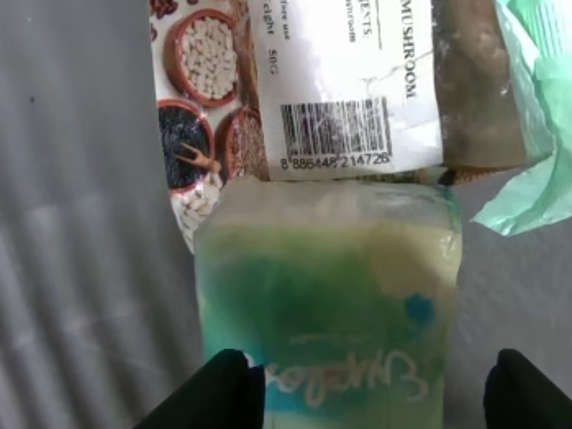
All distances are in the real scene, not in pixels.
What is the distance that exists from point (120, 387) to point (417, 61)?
0.117m

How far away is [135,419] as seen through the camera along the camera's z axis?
0.155 meters

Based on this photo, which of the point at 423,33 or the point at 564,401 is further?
the point at 423,33

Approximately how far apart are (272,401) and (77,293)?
3.14 inches

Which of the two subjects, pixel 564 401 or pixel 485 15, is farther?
pixel 485 15

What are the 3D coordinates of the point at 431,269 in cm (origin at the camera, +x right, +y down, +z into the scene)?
(2.5, 0.9, 8.9)

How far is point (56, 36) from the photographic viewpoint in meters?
0.149

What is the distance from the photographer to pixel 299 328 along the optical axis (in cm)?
9.3

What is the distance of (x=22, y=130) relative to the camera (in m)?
0.152

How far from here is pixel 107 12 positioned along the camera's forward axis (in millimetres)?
147

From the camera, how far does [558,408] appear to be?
68 millimetres

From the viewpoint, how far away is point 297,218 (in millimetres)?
93

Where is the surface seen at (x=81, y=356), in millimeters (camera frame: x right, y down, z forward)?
(-55, 39, 155)

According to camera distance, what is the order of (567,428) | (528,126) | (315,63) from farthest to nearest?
(315,63), (528,126), (567,428)

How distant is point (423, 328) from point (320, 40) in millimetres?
61

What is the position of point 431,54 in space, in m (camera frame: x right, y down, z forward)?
(0.029, -0.032, 0.102)

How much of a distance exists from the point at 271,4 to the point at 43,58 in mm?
72

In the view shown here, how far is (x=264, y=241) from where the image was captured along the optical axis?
0.305ft

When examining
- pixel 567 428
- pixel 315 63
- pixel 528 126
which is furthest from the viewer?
pixel 315 63

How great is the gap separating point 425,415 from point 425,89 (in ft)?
0.205

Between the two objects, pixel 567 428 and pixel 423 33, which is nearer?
pixel 567 428

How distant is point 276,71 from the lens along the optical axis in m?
0.115

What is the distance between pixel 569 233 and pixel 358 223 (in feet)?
0.273
